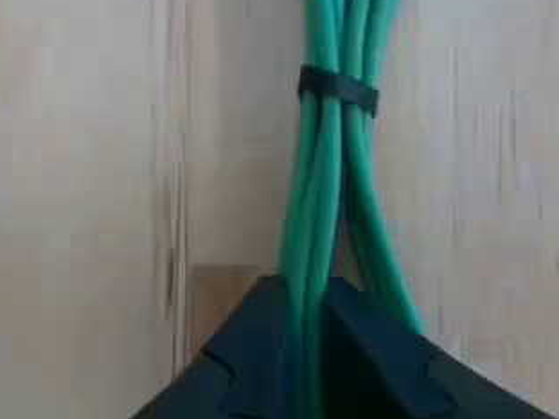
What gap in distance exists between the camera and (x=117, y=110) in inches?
3.65

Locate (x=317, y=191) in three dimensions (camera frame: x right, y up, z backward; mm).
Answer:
(6, 3, -93)

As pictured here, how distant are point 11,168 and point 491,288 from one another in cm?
8.1

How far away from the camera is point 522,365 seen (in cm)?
9.9

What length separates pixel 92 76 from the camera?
0.09 metres

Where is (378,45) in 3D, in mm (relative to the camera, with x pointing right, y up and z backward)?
(16, 26, -94)

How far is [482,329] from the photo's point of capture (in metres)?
0.10

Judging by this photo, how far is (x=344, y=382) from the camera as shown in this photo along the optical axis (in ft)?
0.28

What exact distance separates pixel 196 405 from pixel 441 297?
0.172 feet

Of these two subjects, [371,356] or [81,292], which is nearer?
[371,356]

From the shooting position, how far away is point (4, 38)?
0.09 m

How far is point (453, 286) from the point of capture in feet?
0.32

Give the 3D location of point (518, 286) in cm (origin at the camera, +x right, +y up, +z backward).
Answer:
(3.9, -1.3, -9.7)

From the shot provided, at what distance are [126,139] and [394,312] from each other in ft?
0.17

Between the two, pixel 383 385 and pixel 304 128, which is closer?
pixel 383 385

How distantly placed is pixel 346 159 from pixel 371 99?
0.034 ft

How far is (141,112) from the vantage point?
93 mm

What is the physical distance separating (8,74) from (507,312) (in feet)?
0.30

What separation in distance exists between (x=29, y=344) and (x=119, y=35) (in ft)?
0.17

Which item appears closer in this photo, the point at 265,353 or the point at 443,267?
the point at 265,353

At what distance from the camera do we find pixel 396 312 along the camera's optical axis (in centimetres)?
9.5
